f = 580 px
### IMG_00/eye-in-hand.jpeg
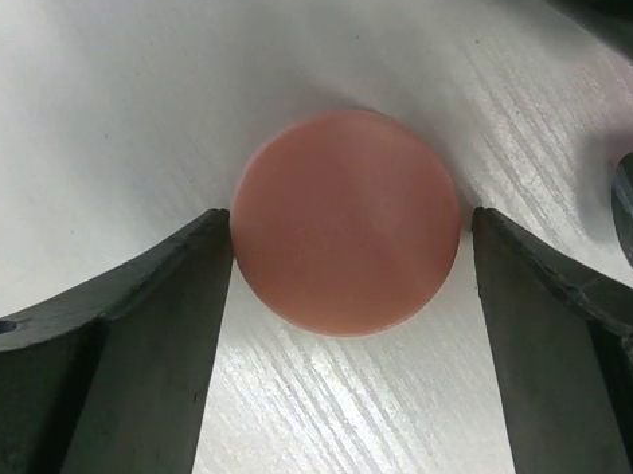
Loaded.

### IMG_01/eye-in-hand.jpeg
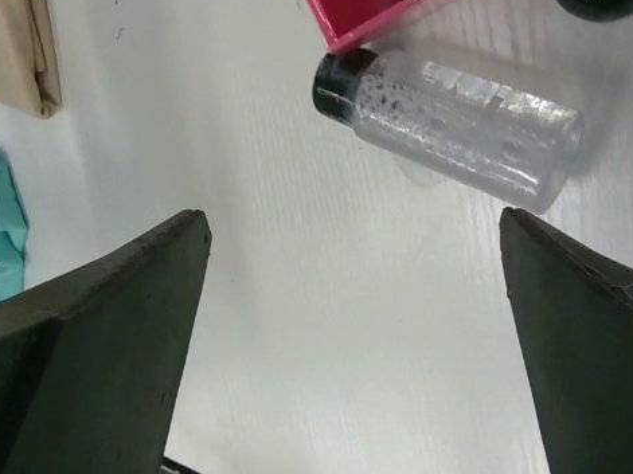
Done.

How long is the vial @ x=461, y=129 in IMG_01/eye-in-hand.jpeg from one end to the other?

9.1 cm

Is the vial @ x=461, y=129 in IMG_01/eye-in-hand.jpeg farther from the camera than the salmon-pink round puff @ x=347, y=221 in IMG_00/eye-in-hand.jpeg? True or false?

true

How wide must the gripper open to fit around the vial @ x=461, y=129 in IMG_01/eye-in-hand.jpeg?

3.4 cm

